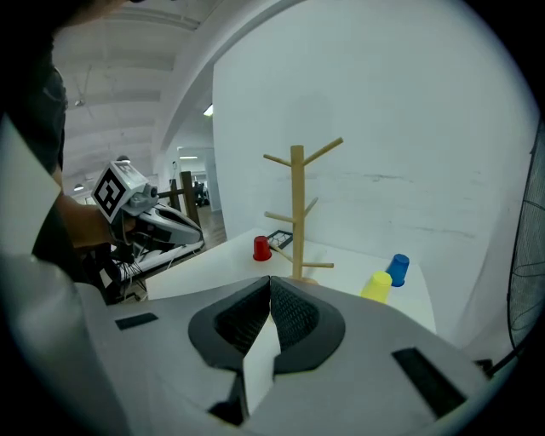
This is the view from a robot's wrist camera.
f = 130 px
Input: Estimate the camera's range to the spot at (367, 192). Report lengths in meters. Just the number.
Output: 0.377
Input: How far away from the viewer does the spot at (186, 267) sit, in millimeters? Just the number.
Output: 429
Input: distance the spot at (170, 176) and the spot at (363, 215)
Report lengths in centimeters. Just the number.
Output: 463.2
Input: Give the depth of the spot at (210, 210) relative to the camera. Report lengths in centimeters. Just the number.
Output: 468.4
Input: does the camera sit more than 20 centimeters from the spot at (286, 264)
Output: yes
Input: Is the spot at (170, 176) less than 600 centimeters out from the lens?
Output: yes
